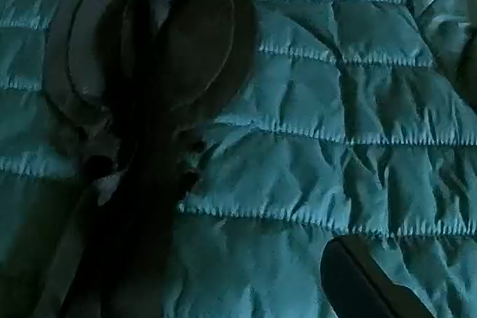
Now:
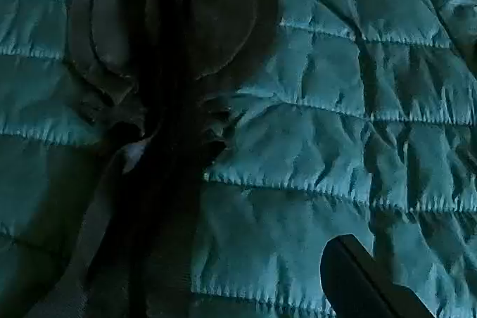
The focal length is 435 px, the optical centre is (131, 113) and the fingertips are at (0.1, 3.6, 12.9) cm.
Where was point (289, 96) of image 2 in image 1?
[266, 123]
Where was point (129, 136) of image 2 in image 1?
[102, 169]
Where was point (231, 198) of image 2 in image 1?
[204, 230]
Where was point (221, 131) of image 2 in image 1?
[196, 161]
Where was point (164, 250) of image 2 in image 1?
[137, 283]
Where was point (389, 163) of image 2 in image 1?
[369, 188]
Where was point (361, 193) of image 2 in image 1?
[340, 220]
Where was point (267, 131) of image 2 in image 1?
[243, 161]
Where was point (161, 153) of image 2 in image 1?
[135, 185]
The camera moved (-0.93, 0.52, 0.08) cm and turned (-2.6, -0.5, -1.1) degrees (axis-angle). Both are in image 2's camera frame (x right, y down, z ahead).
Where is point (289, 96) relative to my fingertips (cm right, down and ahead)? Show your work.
Match in image 1: (266, 123)
Lens distortion: too large to triangulate
Depth ≈ 19.3 cm
Right of the camera ≈ 7.3 cm
Down from the camera ≈ -0.8 cm
From the fingertips = (right, down, depth) − fingertips = (7.3, -0.8, 19.3) − (0.1, 3.6, 12.9) = (7.2, -4.4, 6.4) cm
Between the fingers? no
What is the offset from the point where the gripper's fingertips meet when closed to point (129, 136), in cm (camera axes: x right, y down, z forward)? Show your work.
Match in image 1: (102, 169)
Lens distortion: small
With the camera's turn undone = (102, 169) rotated by (2.6, 0.5, 1.1) degrees = (105, 148)
Parallax in x = 105 − 129 = -24 px
Pixels from centre = 105 − 131 = -26 px
Depth = (focal length × move right − pixels from centre × move ahead) ÷ parallax = (435 × (-0.93) − (-26) × 0.08) ÷ (-24) = (-404.55 − (-2.08)) ÷ (-24) = -402.47 ÷ (-24) = 16.8 cm
Right of the camera = (x − centre x) × depth ÷ focal length = (129 − 131) × 16.8 ÷ 435 = -0.1 cm
Down from the camera = (y − centre y) × depth ÷ focal length = (136 − 113) × 16.8 ÷ 435 = 0.9 cm
From the fingertips = (right, down, depth) − fingertips = (-0.1, 0.9, 16.8) − (0.1, 3.6, 12.9) = (-0.2, -2.7, 3.9) cm
Between the fingers? no
